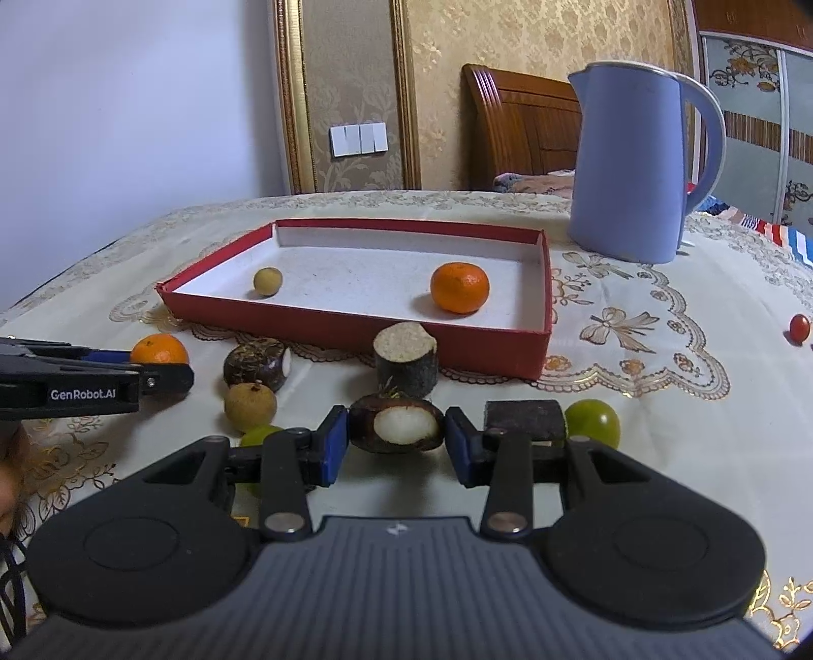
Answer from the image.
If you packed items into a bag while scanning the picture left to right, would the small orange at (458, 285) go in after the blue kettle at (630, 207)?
no
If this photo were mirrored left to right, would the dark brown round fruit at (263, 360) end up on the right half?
yes
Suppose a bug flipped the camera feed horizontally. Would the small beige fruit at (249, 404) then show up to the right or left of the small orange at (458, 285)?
right
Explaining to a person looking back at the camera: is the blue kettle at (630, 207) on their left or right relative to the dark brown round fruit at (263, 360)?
left
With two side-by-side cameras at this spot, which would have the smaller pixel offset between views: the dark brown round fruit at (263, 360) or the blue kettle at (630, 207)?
the blue kettle
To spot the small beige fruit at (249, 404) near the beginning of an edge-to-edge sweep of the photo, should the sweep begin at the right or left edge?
left
